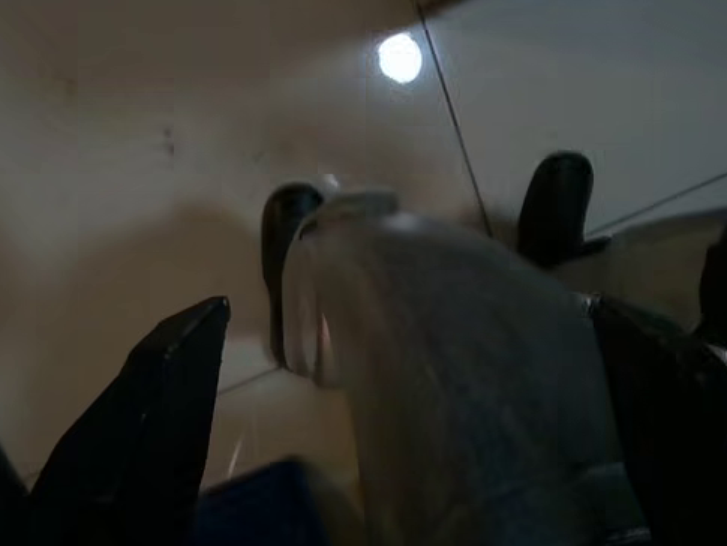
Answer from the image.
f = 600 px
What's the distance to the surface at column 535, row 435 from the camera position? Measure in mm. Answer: 109
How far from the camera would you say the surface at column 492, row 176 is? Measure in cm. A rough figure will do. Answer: 61
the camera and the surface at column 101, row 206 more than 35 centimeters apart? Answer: Yep
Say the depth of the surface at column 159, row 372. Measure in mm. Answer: 84
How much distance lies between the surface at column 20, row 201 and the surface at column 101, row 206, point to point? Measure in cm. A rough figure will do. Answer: 7
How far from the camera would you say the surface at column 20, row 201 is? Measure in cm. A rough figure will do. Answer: 52
